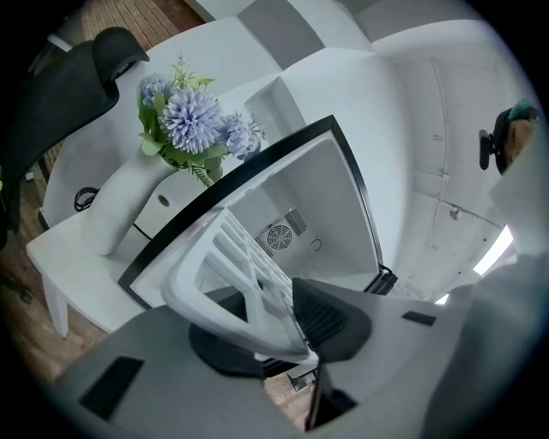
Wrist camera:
> Tell me: the spot at pixel <170, 186> or the spot at pixel <221, 128>, which is nearer the camera?
The spot at pixel <221, 128>
> Next: depth of the spot at pixel <327, 240> minus depth of the spot at pixel <315, 170>. A rough figure will do.
18 centimetres
> Along the viewing direction, how far away is the spot at pixel <170, 245>? A rough figure will do.
14 centimetres
> How do the spot at pixel <304, 132> and the spot at pixel <315, 201> compare, which is closer to the camera?
The spot at pixel <304, 132>
> Measure the spot at pixel <221, 128> to the spot at pixel <170, 186>, straight line. A rough figure will do.
55 centimetres
> how far away is the spot at pixel <304, 132> from the spot at pixel <315, 201>
A rough figure will do.
21 centimetres
> Distance, the spot at pixel <170, 245> to the spot at pixel <327, 240>? A rough figure will do.
44 centimetres
